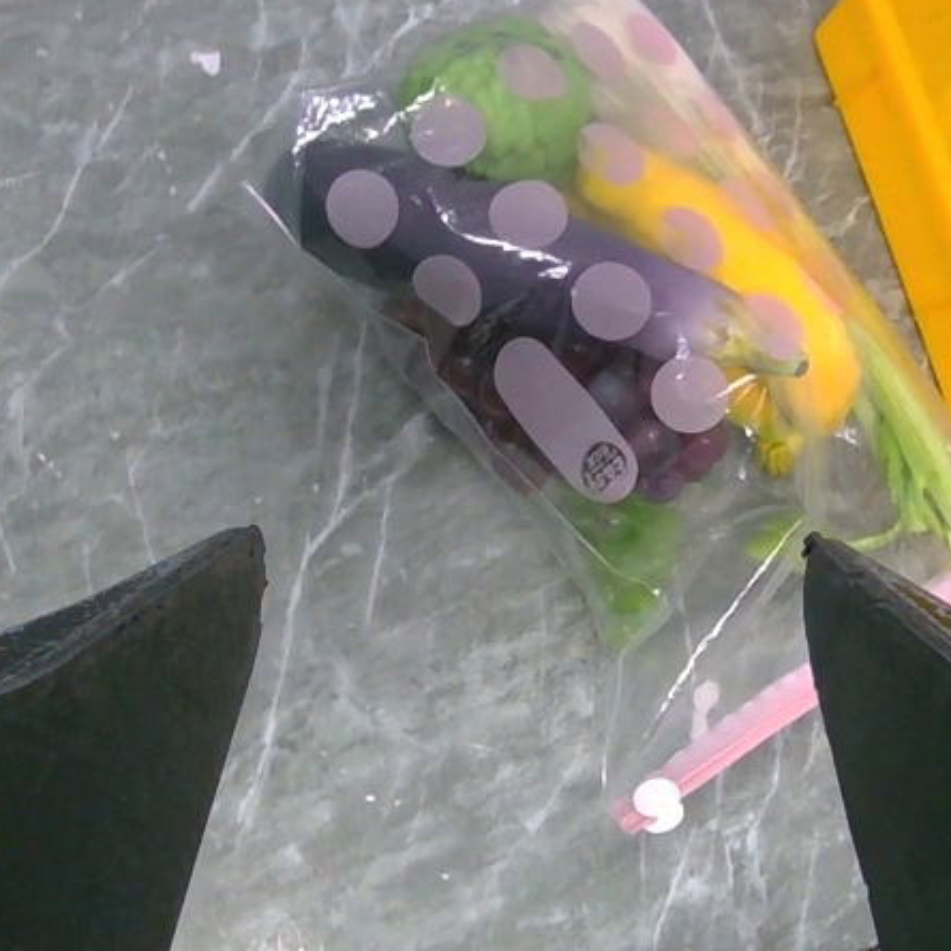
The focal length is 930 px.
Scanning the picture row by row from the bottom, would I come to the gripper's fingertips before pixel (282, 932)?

no

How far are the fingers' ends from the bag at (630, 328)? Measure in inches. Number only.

6.6

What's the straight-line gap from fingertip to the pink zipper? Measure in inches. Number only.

8.7

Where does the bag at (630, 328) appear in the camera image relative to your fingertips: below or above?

above

